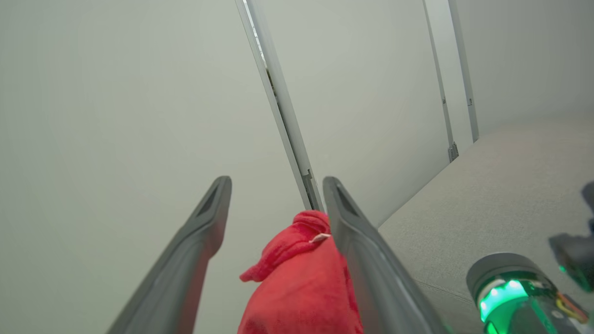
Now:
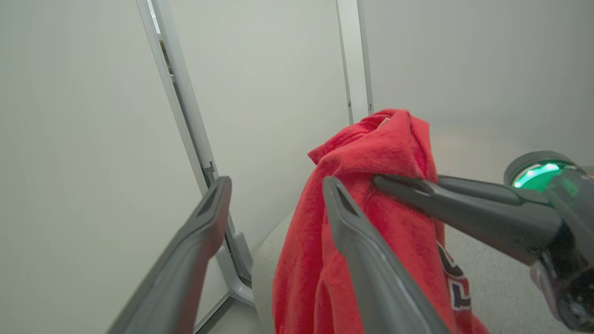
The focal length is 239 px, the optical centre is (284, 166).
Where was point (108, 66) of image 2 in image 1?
[234, 96]
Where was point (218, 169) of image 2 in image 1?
[314, 176]
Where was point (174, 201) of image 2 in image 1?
[281, 204]
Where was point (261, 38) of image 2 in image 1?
[350, 51]
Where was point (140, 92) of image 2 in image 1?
[256, 114]
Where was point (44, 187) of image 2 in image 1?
[196, 192]
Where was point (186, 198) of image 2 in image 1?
[291, 201]
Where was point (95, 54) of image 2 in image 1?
[225, 88]
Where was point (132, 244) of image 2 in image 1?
[252, 238]
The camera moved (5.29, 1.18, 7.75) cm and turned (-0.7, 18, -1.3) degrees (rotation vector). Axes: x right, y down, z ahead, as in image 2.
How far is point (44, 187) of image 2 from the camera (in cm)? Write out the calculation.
In image 1: (196, 192)
Lens distortion: too large to triangulate
Depth by eye ≈ 43.1 cm
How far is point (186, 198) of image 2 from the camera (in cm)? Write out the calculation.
In image 1: (291, 201)
Lens distortion: small
With the camera's turn undone = (291, 201) rotated by (0.7, -18, 1.3) degrees = (213, 199)
Parallax in x = 213 - 186 = 27 px
Pixels from centre = 213 - 284 = -71 px
Depth = (focal length × move right - pixels from centre × move ahead) / parallax = (239 × 5.29 - (-71) × 7.75) / 27 = (1264.31 - (-550.25)) / 27 = 1814.56 / 27 = 67.2 cm
